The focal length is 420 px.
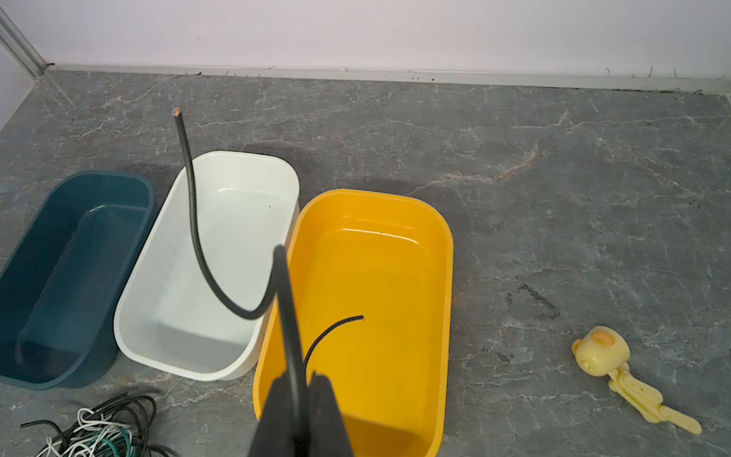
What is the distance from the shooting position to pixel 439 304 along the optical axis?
0.444 m

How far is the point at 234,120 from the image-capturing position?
24.17 inches

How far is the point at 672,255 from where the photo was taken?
1.622 feet

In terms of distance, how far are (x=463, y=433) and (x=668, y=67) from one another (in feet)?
1.715

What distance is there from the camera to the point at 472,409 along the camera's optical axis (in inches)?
17.21

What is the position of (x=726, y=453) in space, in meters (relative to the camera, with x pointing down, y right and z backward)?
(0.165, 0.285, -0.420)

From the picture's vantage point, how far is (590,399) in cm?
43.9

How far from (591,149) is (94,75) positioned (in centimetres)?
82.1

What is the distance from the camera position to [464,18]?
1.867ft

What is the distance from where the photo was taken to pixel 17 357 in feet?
1.516

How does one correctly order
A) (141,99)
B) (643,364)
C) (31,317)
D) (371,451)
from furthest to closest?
1. (141,99)
2. (31,317)
3. (643,364)
4. (371,451)

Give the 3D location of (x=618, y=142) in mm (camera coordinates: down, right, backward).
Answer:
(-103, 303, -558)

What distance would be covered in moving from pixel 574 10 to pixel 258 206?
46.8cm

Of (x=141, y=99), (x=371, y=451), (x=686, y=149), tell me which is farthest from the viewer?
(x=141, y=99)

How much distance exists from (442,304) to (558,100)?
13.42 inches

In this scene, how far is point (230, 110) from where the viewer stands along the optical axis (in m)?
0.626

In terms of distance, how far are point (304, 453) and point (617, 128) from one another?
23.90 inches

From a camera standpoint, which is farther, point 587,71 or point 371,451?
point 587,71

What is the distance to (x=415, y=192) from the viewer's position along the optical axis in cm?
54.0

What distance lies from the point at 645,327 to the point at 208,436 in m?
0.438

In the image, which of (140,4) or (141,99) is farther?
(141,99)

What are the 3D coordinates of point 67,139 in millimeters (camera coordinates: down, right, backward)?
(-138, -507, -623)
